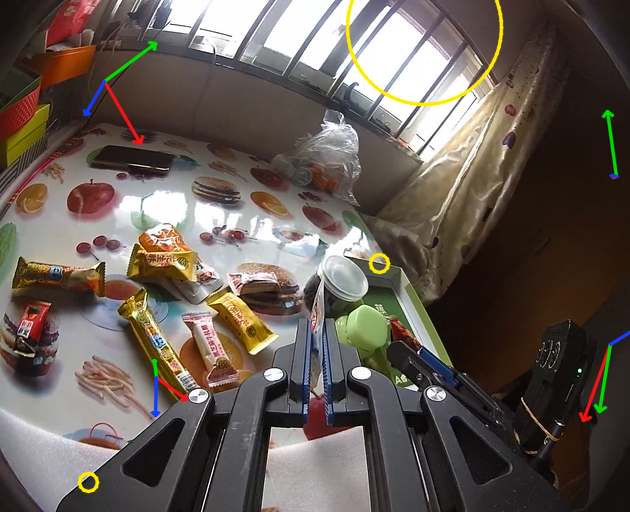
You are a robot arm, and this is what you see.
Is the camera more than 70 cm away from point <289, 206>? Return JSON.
{"result": false}

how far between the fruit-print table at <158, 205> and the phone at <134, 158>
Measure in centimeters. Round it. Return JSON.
{"result_cm": 15}

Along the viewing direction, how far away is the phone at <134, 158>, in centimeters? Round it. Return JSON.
{"result_cm": 32}

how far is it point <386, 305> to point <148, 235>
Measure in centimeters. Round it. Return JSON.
{"result_cm": 38}

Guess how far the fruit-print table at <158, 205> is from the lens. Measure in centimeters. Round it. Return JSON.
{"result_cm": 30}

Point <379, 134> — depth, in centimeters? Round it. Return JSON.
{"result_cm": 68}

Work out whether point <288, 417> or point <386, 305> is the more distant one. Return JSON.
{"result": "point <386, 305>"}

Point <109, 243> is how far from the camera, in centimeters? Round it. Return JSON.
{"result_cm": 22}

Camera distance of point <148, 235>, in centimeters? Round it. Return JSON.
{"result_cm": 25}

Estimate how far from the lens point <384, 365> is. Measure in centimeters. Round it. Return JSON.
{"result_cm": 27}

